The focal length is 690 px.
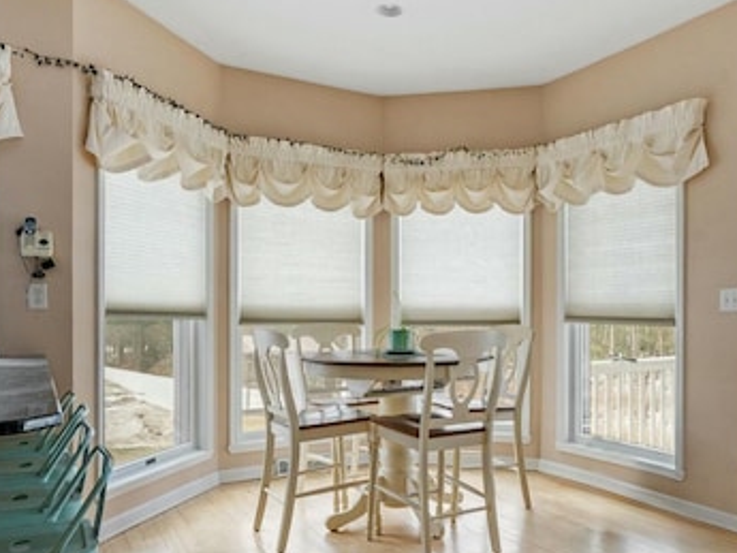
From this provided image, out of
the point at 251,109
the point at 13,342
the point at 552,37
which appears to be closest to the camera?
the point at 13,342

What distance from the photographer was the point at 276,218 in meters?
4.55

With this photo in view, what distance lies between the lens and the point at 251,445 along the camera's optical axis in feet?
14.3

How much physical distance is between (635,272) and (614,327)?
0.43m

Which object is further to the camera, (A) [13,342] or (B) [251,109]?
(B) [251,109]

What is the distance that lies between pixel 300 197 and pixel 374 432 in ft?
5.73

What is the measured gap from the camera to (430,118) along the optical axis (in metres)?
4.76

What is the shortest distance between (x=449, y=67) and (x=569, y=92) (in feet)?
2.54

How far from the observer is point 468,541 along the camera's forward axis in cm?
312

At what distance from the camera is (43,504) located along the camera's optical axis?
1.88 metres

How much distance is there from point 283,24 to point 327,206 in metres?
1.14

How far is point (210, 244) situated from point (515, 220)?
77.4 inches

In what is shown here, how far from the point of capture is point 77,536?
5.43ft

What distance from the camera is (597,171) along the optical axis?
12.9 ft

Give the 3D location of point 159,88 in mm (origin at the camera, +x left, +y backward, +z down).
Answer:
(1081, -3901, -980)

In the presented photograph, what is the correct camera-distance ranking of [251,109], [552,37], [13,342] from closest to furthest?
[13,342] < [552,37] < [251,109]

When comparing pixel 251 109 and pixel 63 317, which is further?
pixel 251 109

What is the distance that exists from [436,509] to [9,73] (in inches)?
110

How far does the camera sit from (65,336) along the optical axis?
3.21 metres

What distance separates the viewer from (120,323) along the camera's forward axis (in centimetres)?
374

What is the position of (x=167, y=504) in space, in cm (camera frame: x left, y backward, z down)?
(108, -383, 126)

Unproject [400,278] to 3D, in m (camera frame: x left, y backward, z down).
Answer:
(-0.24, -4.70, 0.02)

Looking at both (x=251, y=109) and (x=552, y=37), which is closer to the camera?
(x=552, y=37)
